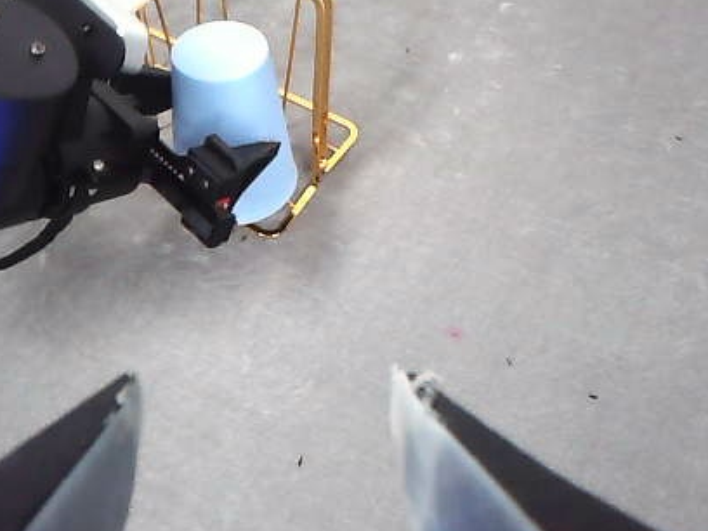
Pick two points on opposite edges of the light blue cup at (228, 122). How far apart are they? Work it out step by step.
True span ≈ 6.6 cm
Opposite edges: (174, 135), (282, 111)
Span in pixels = √((282 - 174)² + (135 - 111)²) = 111 px
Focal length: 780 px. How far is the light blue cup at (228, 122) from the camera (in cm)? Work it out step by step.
Distance = focal length × true span / span in pixels = 780 × 6.6 / 111 = 46.4 cm
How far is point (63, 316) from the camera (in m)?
0.51
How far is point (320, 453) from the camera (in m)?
0.46
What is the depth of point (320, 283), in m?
0.53
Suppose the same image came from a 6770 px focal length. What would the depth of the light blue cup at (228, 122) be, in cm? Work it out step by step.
Distance = focal length × true span / span in pixels = 6770 × 6.6 / 111 = 402.5 cm
